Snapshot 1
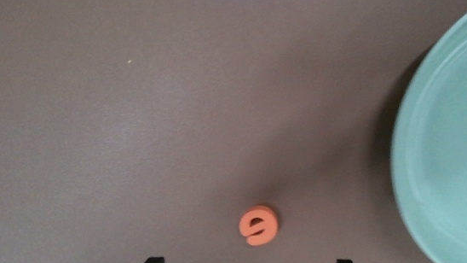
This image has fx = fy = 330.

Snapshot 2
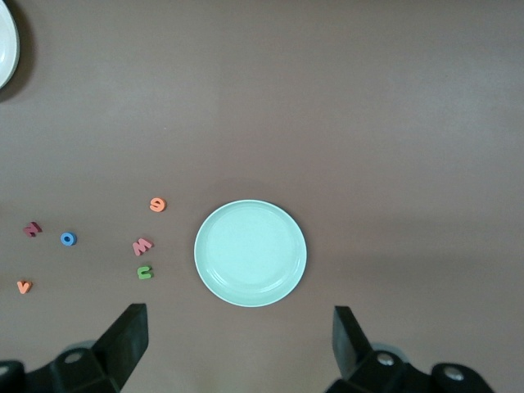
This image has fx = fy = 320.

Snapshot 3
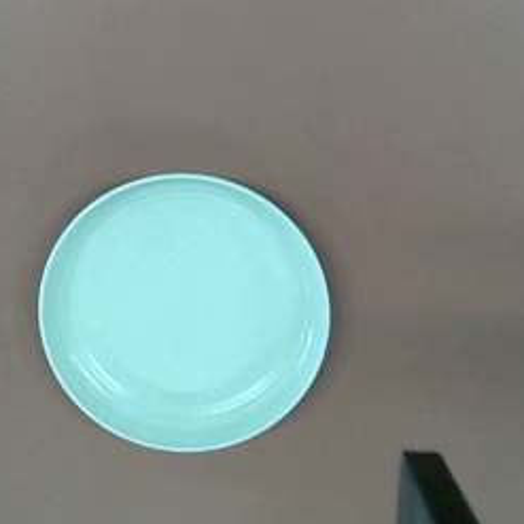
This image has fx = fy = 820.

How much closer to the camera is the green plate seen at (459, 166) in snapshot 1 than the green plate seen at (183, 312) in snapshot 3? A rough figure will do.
0.36 m
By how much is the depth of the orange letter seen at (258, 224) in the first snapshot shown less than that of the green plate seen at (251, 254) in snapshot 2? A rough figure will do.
0.35 m
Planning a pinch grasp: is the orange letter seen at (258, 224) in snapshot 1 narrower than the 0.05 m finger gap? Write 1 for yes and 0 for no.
1
